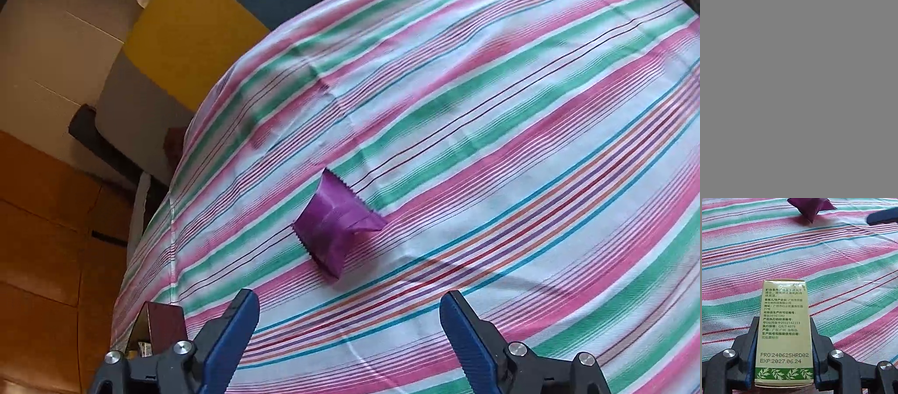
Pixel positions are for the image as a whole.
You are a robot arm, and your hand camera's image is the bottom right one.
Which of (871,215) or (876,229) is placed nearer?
(871,215)

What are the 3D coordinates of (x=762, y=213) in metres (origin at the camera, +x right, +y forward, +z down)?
(-0.053, 0.217, -0.121)

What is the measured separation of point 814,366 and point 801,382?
1.1 cm

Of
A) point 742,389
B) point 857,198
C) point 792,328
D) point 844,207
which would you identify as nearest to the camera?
point 742,389

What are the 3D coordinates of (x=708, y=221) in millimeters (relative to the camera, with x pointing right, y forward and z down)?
(-128, 190, -103)

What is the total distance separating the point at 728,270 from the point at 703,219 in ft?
0.383

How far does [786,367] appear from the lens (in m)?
0.077

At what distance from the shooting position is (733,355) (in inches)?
2.87

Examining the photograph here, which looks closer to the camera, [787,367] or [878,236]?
[787,367]

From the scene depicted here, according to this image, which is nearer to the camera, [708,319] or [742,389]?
[742,389]

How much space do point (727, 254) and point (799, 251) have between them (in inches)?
3.08

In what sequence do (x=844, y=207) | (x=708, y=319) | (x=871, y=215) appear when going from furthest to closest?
(x=844, y=207) → (x=871, y=215) → (x=708, y=319)

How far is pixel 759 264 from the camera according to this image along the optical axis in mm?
159

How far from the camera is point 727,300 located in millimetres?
130

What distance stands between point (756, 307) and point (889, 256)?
181mm

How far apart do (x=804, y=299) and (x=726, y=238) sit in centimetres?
13.4

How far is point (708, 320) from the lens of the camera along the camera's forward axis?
0.377 ft

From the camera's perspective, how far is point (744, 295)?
0.446 feet

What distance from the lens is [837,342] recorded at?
123mm

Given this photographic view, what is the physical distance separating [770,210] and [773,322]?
0.641 ft

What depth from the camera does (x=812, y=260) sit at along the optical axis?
0.172 metres

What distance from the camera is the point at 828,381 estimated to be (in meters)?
0.068

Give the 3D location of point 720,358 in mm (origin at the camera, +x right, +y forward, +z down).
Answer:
(-37, 70, 31)
